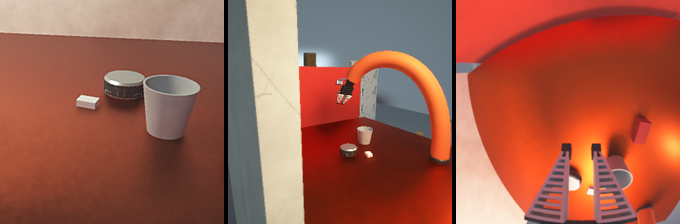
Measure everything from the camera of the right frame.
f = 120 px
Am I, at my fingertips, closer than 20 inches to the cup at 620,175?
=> yes
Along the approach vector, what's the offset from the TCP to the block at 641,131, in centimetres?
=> 9.4
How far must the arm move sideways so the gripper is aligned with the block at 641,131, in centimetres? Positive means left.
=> -15.1
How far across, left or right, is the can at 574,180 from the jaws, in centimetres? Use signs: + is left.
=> +1.8
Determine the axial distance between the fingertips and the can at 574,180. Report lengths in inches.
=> 0.8
